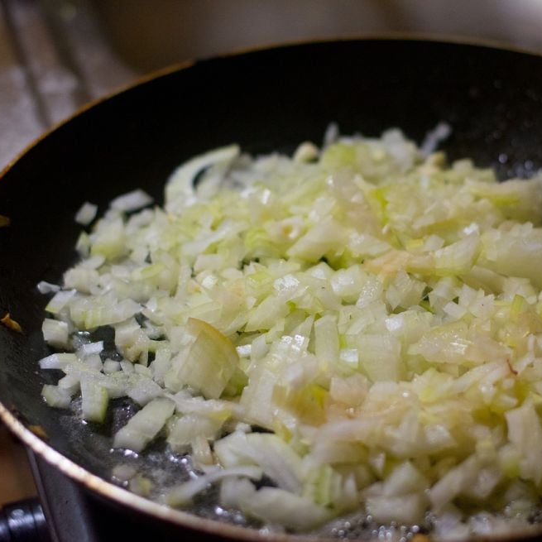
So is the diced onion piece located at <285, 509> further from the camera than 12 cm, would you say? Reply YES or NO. YES.
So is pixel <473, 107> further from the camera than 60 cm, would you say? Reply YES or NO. NO.
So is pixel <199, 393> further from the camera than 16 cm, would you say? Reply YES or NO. YES.
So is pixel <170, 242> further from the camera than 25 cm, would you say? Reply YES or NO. YES.
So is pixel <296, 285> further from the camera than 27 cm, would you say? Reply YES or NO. YES.
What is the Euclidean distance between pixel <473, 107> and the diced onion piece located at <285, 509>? 20.5 cm.
